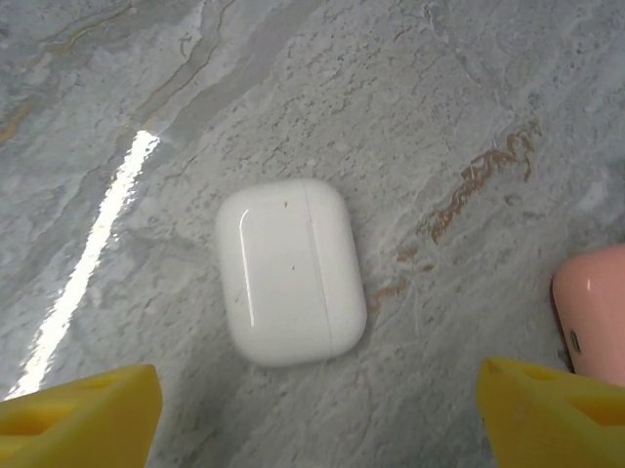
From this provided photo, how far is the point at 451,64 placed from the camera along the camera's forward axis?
0.527ft

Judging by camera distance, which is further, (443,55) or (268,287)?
(443,55)

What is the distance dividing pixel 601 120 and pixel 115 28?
0.205 metres

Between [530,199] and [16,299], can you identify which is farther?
[530,199]

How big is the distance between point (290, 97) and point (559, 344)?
0.468ft

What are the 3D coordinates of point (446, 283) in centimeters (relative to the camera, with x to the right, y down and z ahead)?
(5.0, 1.9, 14.5)

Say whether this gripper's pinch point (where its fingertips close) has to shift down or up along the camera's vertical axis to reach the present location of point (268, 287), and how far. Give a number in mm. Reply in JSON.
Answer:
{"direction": "up", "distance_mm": 19}

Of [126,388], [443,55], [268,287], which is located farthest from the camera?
[443,55]

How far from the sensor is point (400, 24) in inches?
6.29

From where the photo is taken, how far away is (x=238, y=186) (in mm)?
139

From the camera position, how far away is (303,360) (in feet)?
0.393

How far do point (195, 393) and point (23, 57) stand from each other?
133mm

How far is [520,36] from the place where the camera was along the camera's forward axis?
168 mm

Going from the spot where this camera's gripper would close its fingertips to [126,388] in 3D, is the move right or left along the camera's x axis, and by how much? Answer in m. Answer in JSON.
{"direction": "left", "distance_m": 0.040}

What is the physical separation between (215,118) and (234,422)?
0.108 metres

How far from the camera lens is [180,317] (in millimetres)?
129

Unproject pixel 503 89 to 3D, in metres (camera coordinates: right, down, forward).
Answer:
(0.081, -0.062, 0.163)

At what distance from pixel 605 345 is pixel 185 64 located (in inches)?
7.21

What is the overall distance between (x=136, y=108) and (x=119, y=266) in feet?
0.189

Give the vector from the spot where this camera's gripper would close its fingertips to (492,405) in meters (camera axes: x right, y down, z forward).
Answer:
(0.040, 0.004, -0.007)

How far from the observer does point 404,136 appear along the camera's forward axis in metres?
0.152

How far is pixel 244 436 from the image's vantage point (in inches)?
4.99

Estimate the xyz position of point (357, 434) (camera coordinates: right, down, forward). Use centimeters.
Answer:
(1.5, 7.0, 13.2)

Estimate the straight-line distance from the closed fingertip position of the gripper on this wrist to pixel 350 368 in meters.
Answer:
0.045

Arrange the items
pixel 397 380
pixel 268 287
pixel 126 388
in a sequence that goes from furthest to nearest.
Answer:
1. pixel 397 380
2. pixel 268 287
3. pixel 126 388

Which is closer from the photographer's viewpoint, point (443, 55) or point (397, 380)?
point (397, 380)

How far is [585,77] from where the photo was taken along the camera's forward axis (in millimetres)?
170
